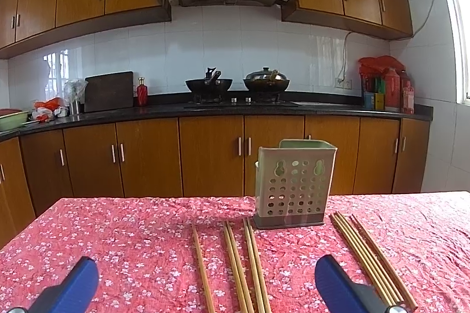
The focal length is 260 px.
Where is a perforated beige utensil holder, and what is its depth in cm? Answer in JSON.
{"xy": [292, 172], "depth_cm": 40.1}
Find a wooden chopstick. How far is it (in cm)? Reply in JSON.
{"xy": [202, 270], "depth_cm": 33.2}
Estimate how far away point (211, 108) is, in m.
1.466
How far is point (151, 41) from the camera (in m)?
1.787
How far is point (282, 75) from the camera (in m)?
1.574
